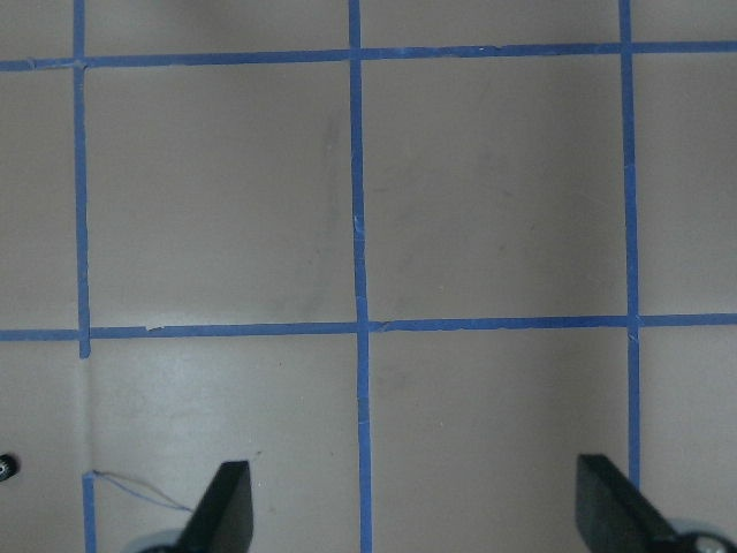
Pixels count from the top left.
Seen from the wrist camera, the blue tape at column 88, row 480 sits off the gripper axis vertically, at 16 centimeters down.
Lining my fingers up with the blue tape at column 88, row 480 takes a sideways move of 26 centimeters left.
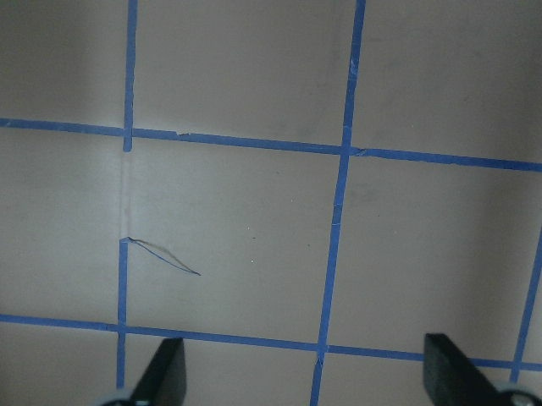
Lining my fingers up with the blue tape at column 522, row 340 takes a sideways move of 29 centimeters right.
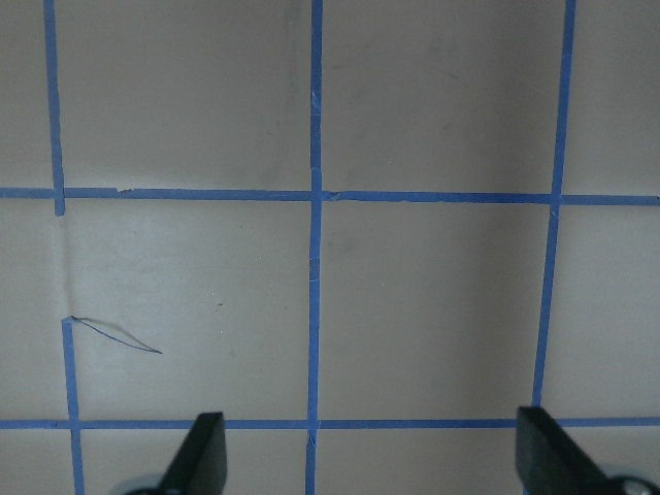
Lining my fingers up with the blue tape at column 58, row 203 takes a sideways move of 27 centimeters left.
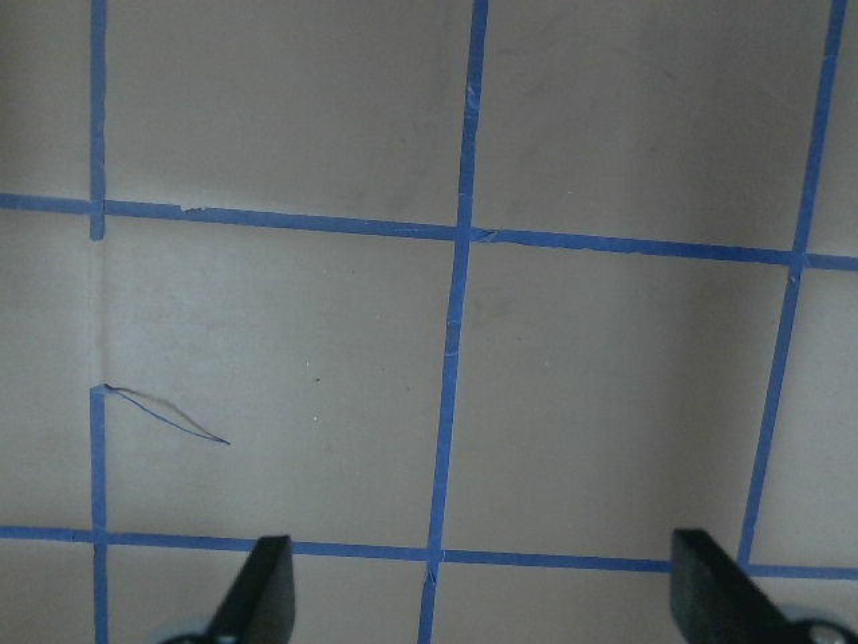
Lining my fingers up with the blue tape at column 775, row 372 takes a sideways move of 24 centimeters right.
